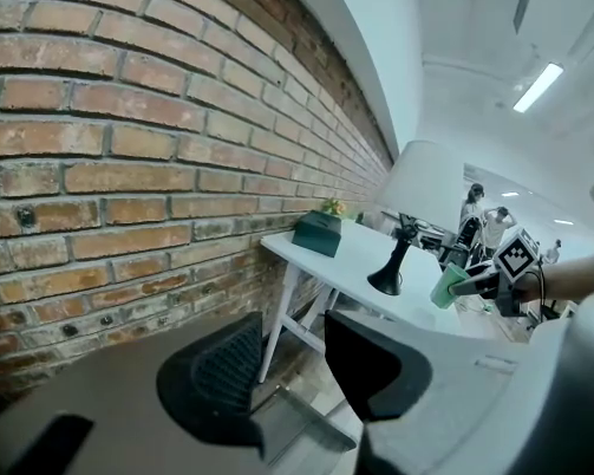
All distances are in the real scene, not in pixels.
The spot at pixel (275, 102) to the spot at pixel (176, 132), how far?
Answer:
Close to 27.2 cm.
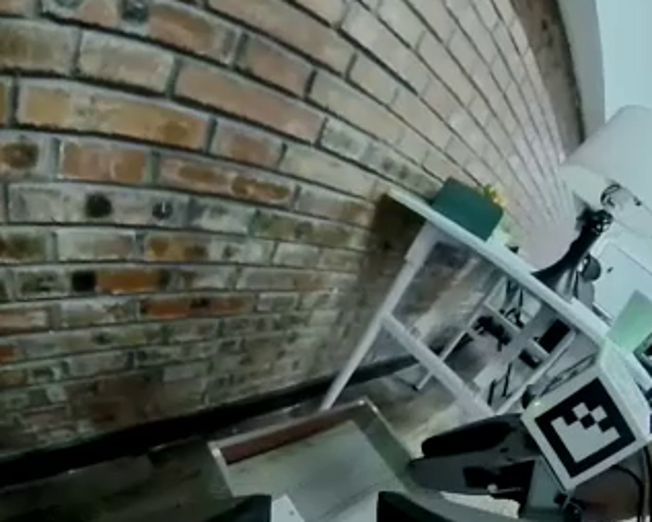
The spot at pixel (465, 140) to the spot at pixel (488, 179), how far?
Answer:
Close to 25.5 cm.
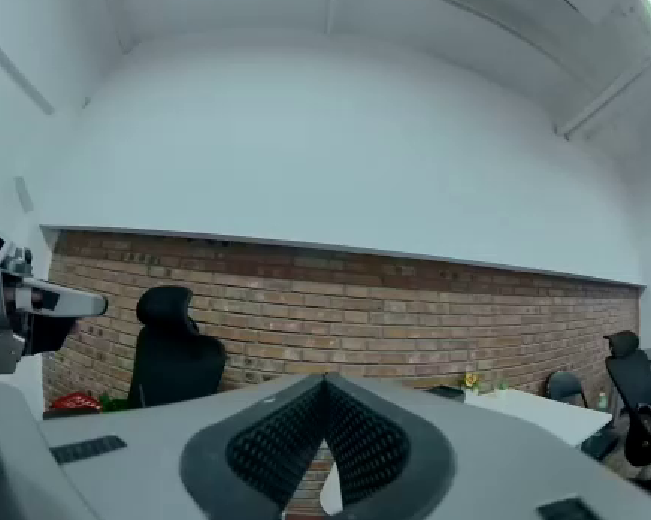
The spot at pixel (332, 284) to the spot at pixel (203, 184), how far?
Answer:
Close to 74.0 cm.
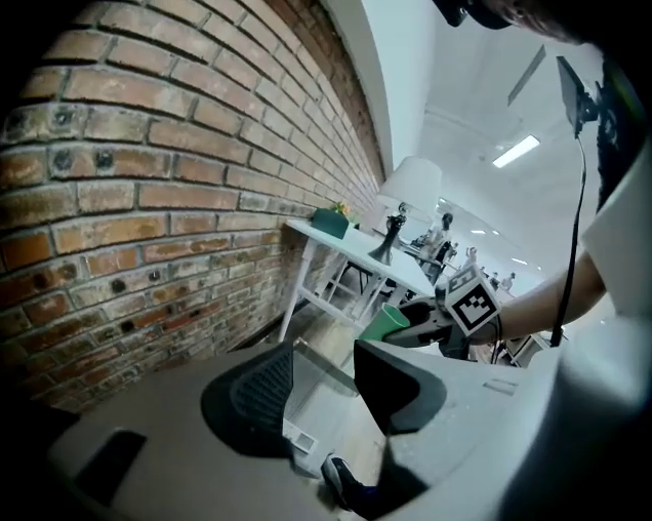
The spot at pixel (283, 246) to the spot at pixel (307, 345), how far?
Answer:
Close to 41.9 cm.
